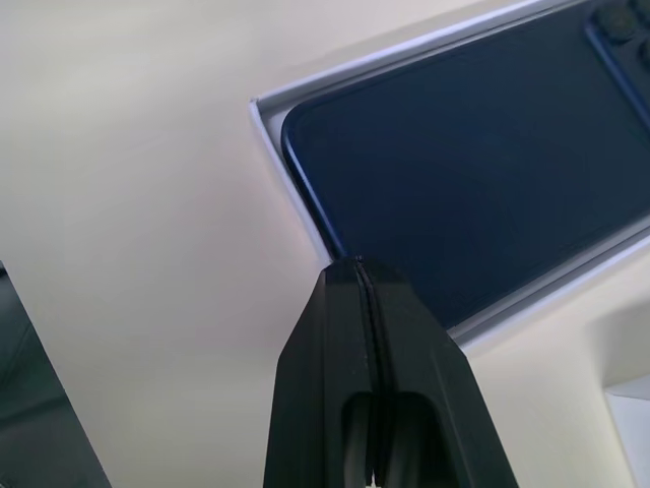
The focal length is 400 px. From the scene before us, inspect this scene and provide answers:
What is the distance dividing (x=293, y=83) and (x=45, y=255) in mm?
93

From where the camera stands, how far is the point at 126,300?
0.386 feet

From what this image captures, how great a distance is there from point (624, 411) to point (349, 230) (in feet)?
0.34

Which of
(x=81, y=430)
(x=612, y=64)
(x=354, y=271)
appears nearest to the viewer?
(x=354, y=271)

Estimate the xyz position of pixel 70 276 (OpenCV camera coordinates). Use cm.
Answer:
(-7.3, 0.9, 11.7)

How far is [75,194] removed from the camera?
12.2 cm

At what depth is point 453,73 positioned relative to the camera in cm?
13.9

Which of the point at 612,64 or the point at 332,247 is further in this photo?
the point at 612,64

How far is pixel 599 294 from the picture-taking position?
0.13 m

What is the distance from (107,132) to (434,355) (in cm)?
11.9

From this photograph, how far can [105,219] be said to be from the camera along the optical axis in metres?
0.12

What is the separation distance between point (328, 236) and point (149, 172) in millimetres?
60

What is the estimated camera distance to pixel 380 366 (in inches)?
2.41

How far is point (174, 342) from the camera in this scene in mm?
116

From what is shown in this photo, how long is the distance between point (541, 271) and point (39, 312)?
0.501ft

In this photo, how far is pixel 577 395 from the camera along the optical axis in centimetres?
12.8

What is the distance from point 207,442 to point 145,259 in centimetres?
5.6

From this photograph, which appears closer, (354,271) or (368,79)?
(354,271)

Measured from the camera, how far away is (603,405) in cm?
12.8

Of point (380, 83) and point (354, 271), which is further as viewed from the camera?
point (380, 83)

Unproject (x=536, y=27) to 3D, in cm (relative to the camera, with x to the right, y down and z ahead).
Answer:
(8.0, -8.0, 14.8)

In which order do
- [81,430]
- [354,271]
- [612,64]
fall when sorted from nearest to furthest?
[354,271] < [81,430] < [612,64]

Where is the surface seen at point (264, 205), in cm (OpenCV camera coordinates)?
(-1.7, -1.2, 12.5)
